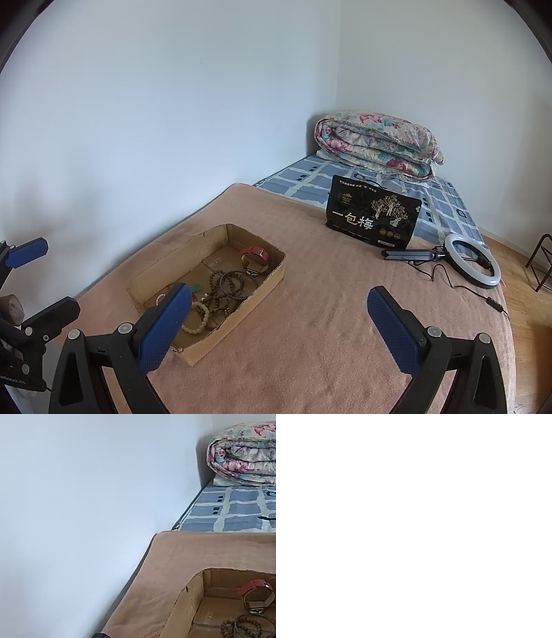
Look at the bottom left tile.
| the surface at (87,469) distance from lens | 19 in |
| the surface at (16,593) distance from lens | 13 in |
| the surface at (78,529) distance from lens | 18 in |
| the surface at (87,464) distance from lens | 19 in |
